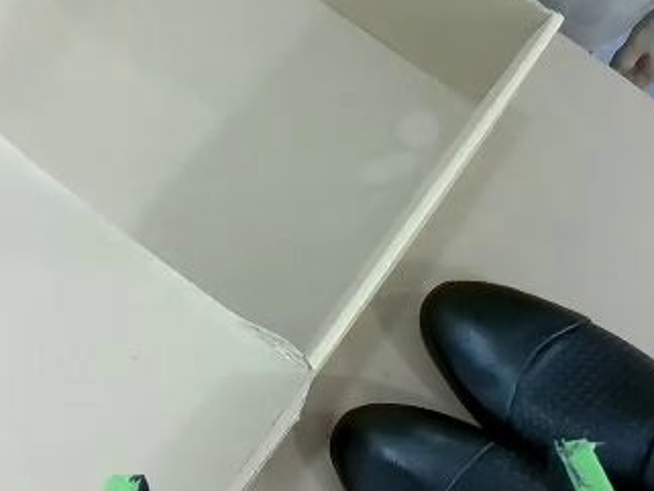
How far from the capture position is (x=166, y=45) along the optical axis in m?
0.449

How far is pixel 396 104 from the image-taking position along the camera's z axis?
45.1 centimetres

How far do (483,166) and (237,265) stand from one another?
0.527ft

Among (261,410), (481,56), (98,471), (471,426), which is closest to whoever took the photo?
(261,410)

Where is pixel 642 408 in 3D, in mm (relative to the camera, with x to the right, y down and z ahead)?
(157, 82, 343)

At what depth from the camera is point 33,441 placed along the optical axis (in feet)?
1.081

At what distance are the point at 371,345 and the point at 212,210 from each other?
0.119 meters

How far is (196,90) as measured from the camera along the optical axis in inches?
17.45

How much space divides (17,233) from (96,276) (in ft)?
0.143

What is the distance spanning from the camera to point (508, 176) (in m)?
0.446

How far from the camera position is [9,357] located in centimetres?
32.2

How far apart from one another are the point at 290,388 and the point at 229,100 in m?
0.216

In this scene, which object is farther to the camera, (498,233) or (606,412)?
(498,233)

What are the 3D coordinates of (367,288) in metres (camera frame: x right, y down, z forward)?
(0.016, 0.017, 0.299)

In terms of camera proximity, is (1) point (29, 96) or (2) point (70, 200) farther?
(1) point (29, 96)

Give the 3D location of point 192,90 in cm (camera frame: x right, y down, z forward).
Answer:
(-8.2, -9.4, 44.3)

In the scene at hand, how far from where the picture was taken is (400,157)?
44.3 cm

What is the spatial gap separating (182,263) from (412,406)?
0.497 ft

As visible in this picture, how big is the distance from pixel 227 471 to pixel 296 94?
0.239m

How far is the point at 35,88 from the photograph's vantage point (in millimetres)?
434

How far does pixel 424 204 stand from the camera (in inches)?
12.32

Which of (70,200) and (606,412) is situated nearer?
(70,200)

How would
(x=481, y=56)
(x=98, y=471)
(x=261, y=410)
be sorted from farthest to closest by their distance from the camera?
1. (x=481, y=56)
2. (x=98, y=471)
3. (x=261, y=410)
